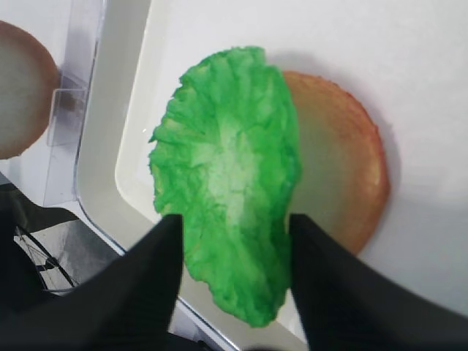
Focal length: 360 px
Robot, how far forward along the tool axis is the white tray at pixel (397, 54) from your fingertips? 46 mm
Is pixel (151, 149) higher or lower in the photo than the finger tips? higher
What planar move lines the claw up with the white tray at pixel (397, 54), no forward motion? right by 66 mm, then up by 56 mm
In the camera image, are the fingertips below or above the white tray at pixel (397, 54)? below
